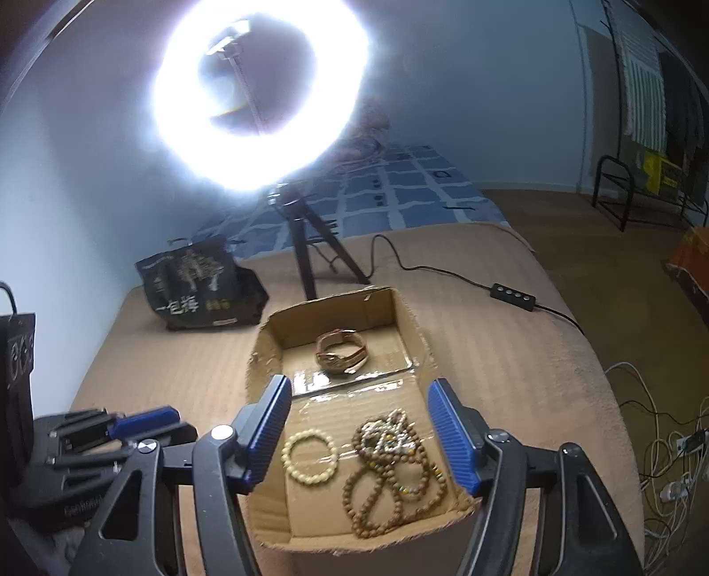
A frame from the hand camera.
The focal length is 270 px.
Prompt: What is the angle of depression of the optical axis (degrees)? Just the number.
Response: 37

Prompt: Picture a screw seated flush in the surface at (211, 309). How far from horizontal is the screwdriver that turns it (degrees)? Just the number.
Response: 18

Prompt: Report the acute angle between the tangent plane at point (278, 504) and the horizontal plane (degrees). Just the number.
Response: 80

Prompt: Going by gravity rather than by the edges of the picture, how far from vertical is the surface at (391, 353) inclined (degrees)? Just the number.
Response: 90

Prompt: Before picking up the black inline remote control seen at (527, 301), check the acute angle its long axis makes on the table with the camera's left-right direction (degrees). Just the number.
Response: 42

